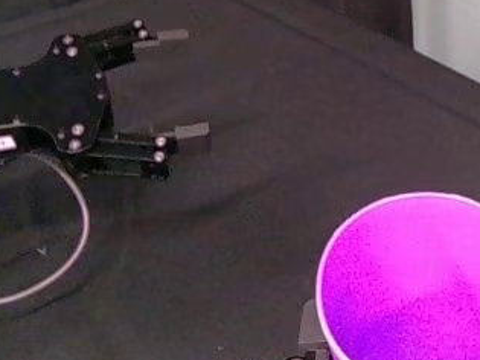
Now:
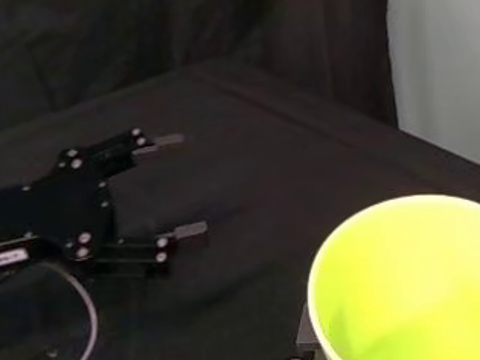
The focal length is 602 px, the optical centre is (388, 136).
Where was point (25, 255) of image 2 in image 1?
[12, 143]
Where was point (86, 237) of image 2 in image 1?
[79, 128]
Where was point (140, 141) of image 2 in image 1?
[142, 33]
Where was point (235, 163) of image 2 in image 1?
[241, 73]
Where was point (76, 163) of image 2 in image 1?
[72, 51]
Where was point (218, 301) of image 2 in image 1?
[217, 210]
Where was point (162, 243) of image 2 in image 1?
[160, 142]
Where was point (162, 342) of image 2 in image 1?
[156, 247]
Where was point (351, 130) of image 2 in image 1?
[365, 48]
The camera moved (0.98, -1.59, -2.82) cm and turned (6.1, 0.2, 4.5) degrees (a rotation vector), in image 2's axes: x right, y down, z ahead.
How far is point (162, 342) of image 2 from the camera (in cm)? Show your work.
Match in image 1: (156, 247)
Lens distortion: small
With the camera's turn undone = (156, 247) rotated by (-6.1, -0.2, -4.5) degrees = (159, 334)
Disparity in y = 334 - 342 = -8 px, too small to triangulate
Estimated depth ≈ 40.2 cm
